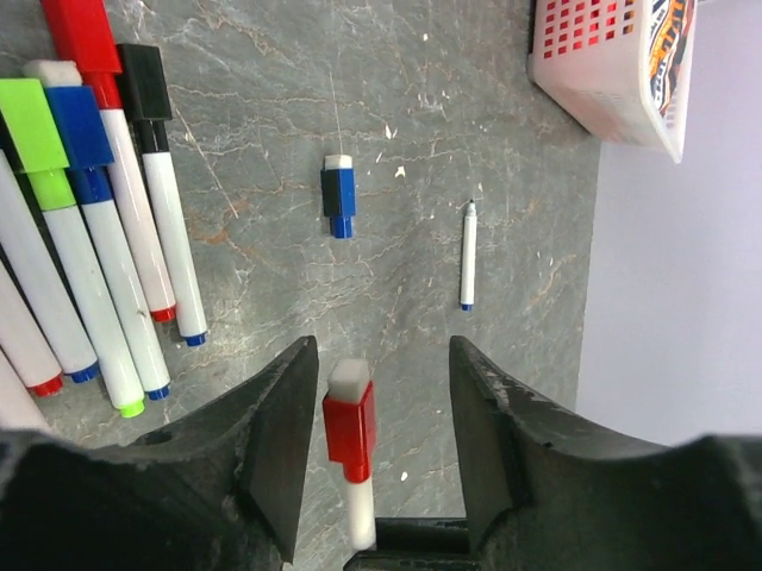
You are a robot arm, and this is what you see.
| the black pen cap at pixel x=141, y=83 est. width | 0.015 meters |
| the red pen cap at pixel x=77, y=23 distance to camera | 0.132 meters |
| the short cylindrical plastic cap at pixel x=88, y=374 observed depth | 0.145 meters |
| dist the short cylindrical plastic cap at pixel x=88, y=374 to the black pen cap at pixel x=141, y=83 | 0.094 meters |
